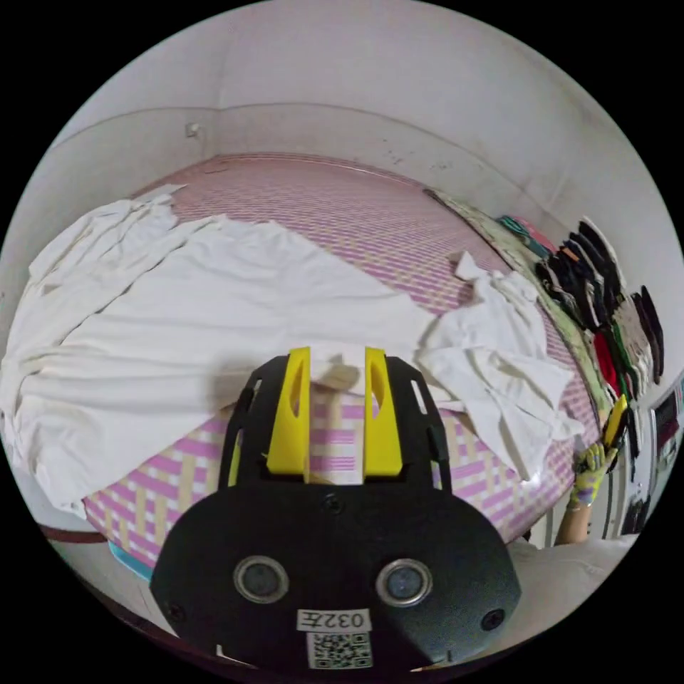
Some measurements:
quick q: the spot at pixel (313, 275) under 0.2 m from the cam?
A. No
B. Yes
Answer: A.
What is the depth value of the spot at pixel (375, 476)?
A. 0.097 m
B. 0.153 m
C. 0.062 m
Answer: C.
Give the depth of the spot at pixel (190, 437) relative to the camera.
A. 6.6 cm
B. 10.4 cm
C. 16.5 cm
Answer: C.
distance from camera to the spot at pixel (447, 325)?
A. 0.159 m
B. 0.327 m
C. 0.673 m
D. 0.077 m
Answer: B.
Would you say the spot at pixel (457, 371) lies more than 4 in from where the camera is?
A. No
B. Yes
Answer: B.
